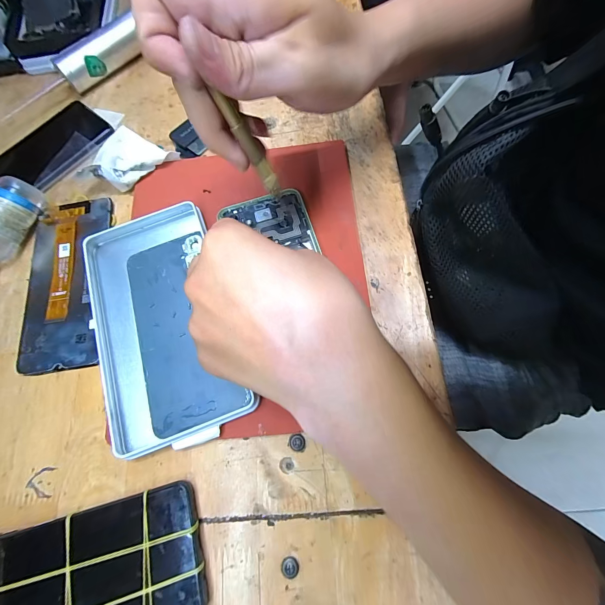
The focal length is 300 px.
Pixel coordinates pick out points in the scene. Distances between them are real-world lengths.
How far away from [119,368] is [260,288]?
0.524 feet

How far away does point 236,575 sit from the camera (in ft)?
0.620

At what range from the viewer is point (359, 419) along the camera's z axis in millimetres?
122

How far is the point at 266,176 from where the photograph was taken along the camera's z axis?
0.635 feet

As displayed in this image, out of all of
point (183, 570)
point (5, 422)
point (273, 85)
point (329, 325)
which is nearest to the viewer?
point (329, 325)

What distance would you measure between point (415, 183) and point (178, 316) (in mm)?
317

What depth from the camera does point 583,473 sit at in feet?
2.920

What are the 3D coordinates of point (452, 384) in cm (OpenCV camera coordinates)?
(15.4, 8.5, 31.1)

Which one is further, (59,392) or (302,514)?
(59,392)

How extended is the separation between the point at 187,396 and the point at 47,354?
0.413 feet

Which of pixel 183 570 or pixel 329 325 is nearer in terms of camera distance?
pixel 329 325

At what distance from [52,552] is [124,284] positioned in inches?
7.18

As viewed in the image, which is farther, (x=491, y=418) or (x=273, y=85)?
(x=491, y=418)

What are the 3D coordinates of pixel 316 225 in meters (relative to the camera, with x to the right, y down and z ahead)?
(0.012, -0.066, 0.258)

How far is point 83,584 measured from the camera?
182 millimetres

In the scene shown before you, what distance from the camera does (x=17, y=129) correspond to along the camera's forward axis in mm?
332

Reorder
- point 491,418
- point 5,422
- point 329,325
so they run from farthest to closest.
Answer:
point 491,418, point 5,422, point 329,325

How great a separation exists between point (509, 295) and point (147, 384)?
0.315m

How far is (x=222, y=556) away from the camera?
19.3 centimetres

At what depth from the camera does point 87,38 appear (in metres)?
0.322

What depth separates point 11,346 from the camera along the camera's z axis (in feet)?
0.815

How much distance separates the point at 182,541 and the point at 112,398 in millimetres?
106

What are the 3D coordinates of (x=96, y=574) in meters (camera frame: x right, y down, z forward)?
(-0.125, 0.165, 0.183)
